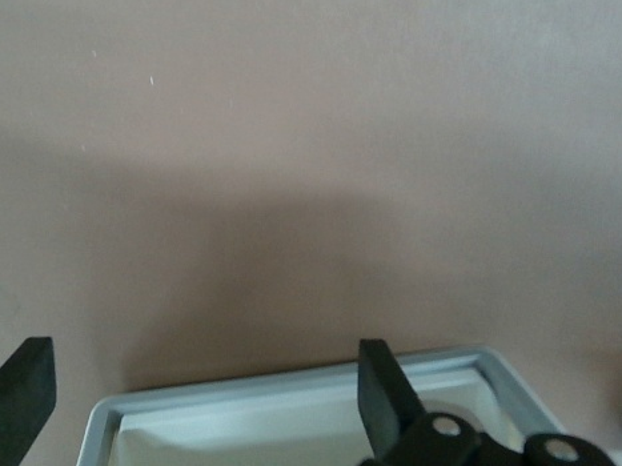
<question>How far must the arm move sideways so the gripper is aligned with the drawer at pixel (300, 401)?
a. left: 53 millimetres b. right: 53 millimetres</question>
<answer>b</answer>
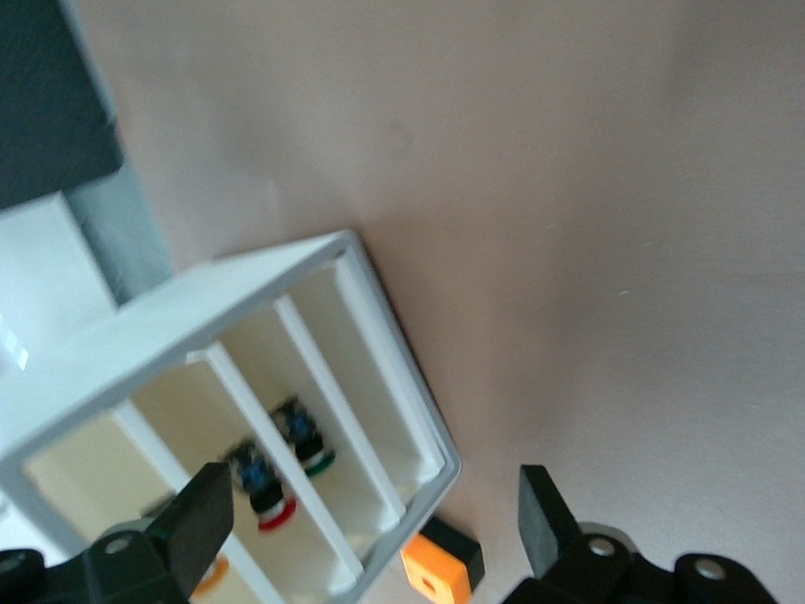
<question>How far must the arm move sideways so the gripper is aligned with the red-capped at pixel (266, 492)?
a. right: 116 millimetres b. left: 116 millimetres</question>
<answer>b</answer>
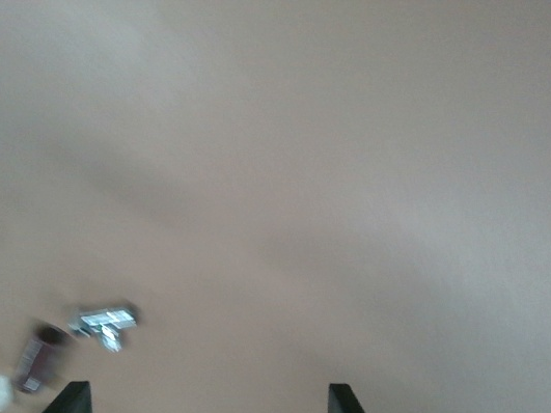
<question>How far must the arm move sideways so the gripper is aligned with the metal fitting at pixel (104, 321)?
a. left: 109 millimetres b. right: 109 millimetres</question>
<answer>a</answer>
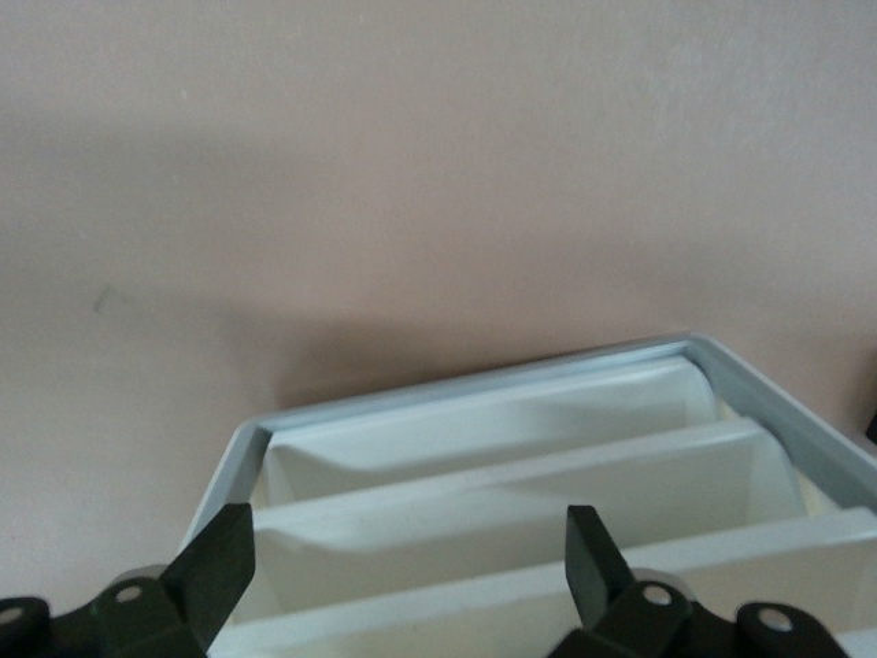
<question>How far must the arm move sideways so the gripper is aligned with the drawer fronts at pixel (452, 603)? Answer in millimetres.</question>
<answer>right: 14 millimetres</answer>
